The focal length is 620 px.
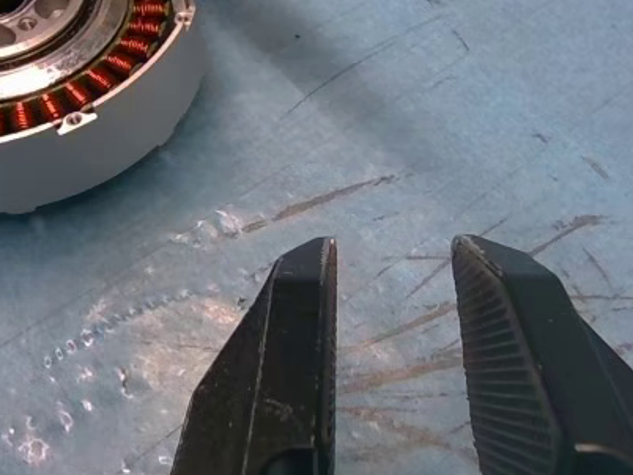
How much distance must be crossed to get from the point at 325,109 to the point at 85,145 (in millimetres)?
64

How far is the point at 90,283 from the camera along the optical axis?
0.461 ft

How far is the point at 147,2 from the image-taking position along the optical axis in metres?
0.145

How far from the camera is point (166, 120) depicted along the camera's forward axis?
0.465 feet

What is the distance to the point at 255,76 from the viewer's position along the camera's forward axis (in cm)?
16.9

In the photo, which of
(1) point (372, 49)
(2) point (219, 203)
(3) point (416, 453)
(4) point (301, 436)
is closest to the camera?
(4) point (301, 436)

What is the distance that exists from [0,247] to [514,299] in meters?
0.118

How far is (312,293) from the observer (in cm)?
8.2

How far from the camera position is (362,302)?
0.141 meters

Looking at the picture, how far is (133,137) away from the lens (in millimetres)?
135

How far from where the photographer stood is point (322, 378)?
7.0 centimetres

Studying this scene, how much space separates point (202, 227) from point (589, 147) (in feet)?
0.338

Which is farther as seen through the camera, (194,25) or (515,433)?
(194,25)

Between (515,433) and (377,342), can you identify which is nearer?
(515,433)

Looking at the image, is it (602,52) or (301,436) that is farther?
(602,52)

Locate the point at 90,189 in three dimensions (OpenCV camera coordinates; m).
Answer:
(-0.055, -0.012, 0.152)

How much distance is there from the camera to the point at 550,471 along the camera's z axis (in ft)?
0.210

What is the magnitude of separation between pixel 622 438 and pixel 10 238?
13.2 centimetres

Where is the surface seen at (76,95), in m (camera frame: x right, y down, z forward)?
(-0.052, -0.031, 0.132)

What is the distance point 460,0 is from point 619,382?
0.147 m

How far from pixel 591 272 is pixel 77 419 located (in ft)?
0.387

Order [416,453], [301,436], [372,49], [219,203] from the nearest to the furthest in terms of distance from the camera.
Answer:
[301,436] → [416,453] → [219,203] → [372,49]

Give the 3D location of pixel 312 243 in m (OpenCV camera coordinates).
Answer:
(-0.001, 0.001, 0.098)
